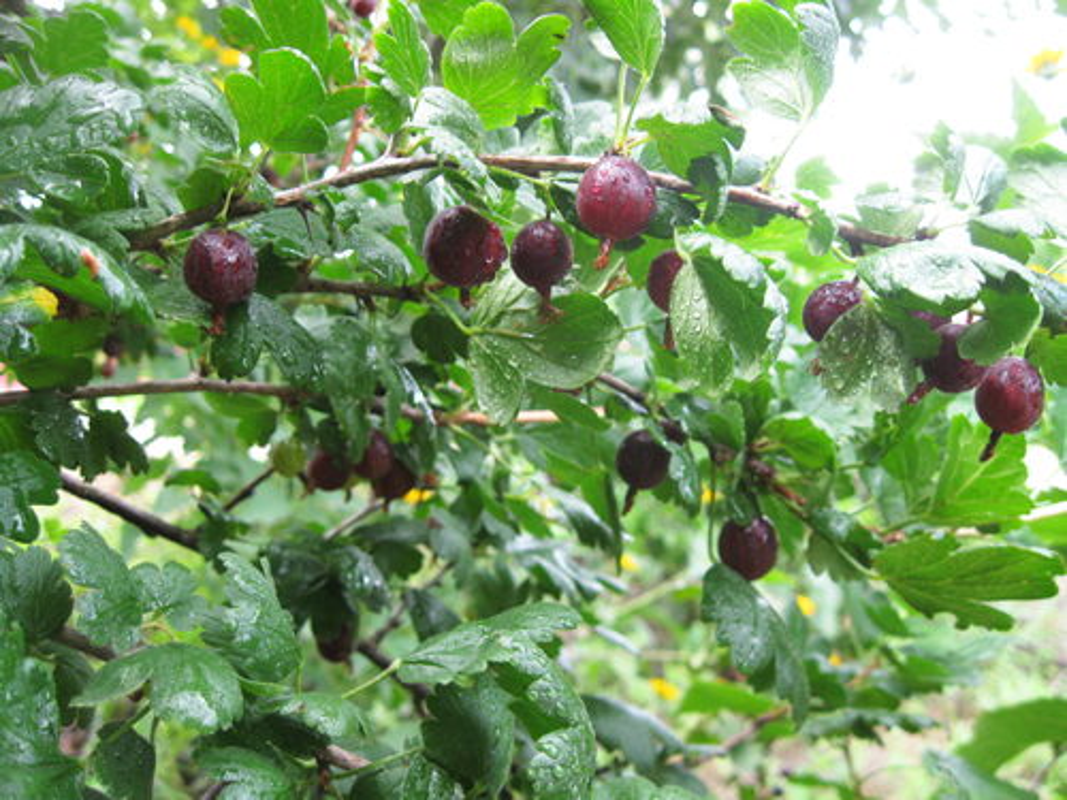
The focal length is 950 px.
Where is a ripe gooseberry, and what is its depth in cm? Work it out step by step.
Position in the image: (615, 201)
Endpoints: (602, 267), (622, 156)
Apparent size = √((622 − 602)² + (267 − 156)²) = 113 px
Physical size ≈ 2.3 cm
Distance = focal length × physical size ÷ apparent size = 950 × 2.3 ÷ 113 = 19.3 cm
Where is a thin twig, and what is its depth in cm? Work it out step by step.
Position in the image: (502, 163)
Endpoints: (131, 240), (905, 240)
Apparent size = 905 − 131 = 774 px
Physical size ≈ 17.2 cm
Distance = focal length × physical size ÷ apparent size = 950 × 17.2 ÷ 774 = 21.1 cm
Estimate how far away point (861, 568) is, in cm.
27.1
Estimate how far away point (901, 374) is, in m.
0.205
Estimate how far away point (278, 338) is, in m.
0.219
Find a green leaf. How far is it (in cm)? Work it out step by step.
Position in the image: (173, 685)
Endpoints: (94, 675), (240, 694)
Apparent size = √((240 − 94)² + (694 − 675)²) = 147 px
Physical size ≈ 2.6 cm
Distance = focal length × physical size ÷ apparent size = 950 × 2.6 ÷ 147 = 16.8 cm
